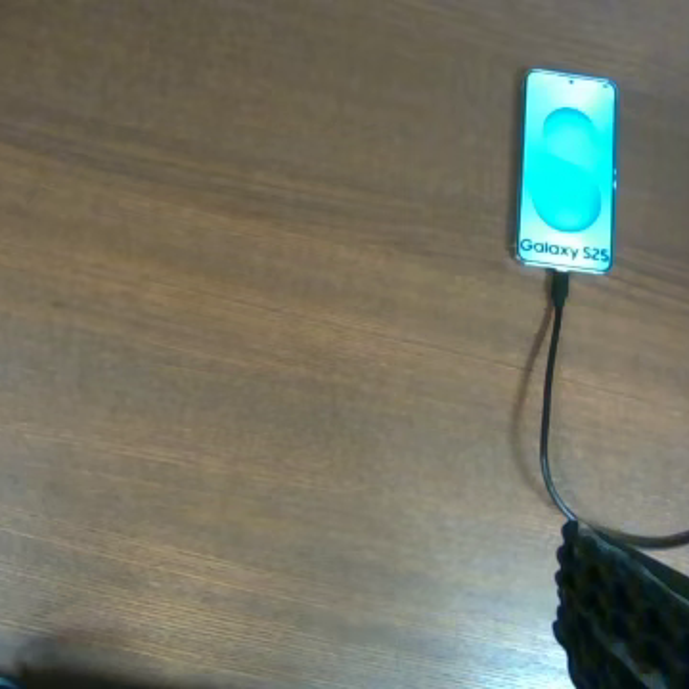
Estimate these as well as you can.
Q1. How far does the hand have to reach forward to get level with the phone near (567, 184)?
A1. The phone near (567, 184) is 0.374 meters ahead.

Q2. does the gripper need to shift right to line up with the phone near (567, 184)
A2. yes

